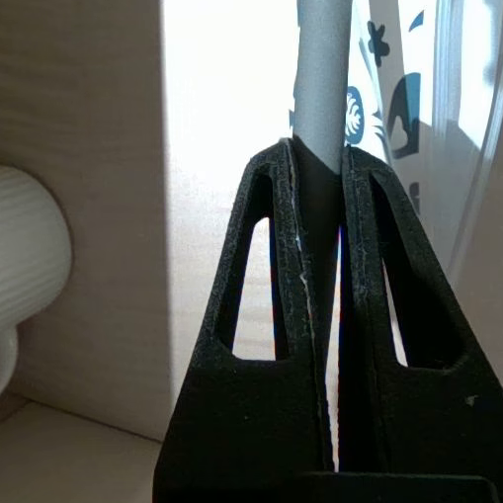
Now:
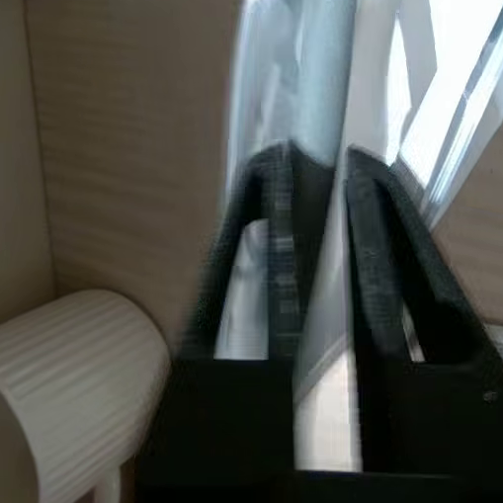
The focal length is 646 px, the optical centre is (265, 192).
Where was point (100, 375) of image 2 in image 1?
[0, 235]
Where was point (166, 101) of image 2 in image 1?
out of view
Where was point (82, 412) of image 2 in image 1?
out of view
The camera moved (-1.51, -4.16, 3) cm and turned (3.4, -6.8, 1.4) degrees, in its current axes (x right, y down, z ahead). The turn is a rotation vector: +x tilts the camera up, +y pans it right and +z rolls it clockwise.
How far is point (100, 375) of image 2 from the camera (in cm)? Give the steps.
Same point in image 1: (0, 235)
Lens distortion: small
Without the rotation = (0, 235) rotated by (-3.4, 6.8, -1.4) degrees = (86, 277)
Shift in y = 277 - 375 = -98 px
Pixels from centre = 277 - 192 = 85 px
Depth = (focal length × move down - pixels from centre × move ahead) / shift = (646 × (-4.16) - 85 × 3) / (-98) = (-2687.36 - 255) / (-98) = -2942.36 / (-98) = 30.0 cm
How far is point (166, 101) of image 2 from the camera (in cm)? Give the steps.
Same point in image 1: out of view, so can't triangulate
Estimated depth ≈ 30.9 cm
